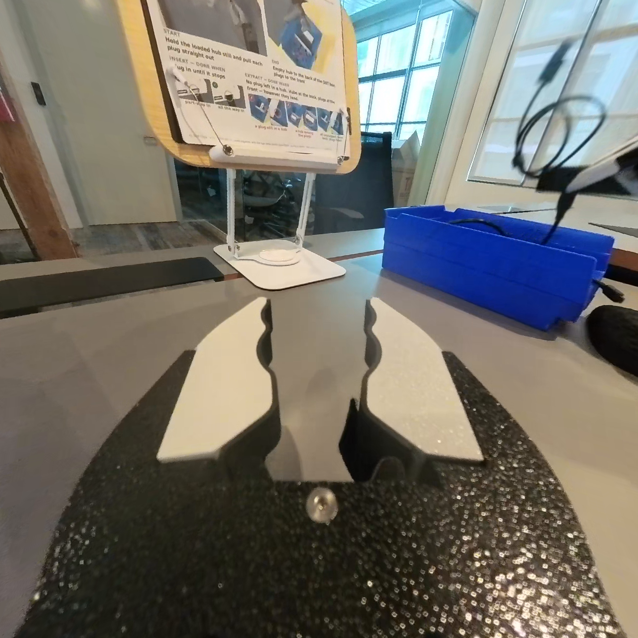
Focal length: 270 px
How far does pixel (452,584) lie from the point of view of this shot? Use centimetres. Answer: About 4.1 cm.
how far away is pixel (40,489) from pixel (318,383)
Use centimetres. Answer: My estimate is 18.0 cm.
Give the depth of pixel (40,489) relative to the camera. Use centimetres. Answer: Estimated at 14.7 cm.
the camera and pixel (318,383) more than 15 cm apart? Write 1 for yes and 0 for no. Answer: 1
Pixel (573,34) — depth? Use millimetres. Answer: Estimated at 2755 mm.
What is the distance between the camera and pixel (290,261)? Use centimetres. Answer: I'd say 47.0 cm.
